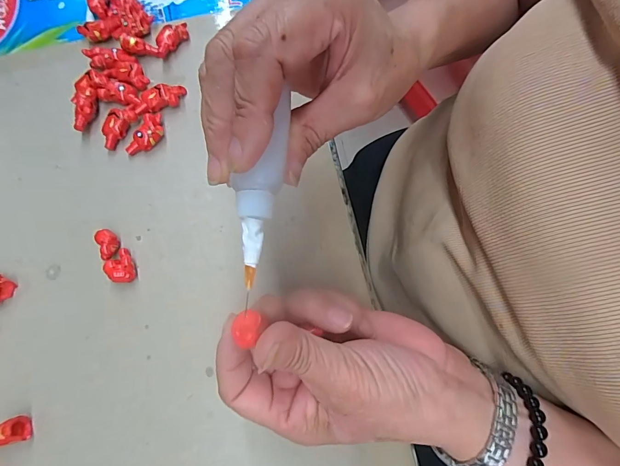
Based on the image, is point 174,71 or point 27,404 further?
point 174,71

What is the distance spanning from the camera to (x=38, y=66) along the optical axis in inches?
12.57

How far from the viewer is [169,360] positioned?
24.1cm

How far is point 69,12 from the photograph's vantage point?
0.337 metres

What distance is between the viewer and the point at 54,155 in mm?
289

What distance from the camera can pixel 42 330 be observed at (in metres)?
0.250

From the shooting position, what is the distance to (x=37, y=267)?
0.261 meters

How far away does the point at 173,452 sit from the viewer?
0.224m

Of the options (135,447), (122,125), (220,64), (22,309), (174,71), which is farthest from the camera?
(174,71)

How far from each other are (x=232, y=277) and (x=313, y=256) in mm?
60

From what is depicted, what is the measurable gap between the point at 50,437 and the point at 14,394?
38 millimetres

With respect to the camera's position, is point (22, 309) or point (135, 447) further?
point (22, 309)

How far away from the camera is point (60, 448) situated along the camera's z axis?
228 millimetres

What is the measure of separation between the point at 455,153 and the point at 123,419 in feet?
0.912

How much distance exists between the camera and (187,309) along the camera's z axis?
0.818ft

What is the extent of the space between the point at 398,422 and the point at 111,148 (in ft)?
0.909

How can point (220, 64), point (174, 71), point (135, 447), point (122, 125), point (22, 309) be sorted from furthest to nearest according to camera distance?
point (174, 71) > point (122, 125) > point (22, 309) > point (135, 447) > point (220, 64)

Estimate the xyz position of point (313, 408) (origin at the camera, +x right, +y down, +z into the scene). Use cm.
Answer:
(0.2, 8.7, 18.1)

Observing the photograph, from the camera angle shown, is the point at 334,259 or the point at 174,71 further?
the point at 174,71

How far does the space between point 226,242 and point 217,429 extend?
0.121 metres

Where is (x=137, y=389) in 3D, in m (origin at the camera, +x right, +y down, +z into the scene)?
(-0.112, 0.101, 0.236)

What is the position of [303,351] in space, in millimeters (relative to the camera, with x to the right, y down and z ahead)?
(-3, 55, 171)

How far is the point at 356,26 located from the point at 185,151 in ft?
0.597
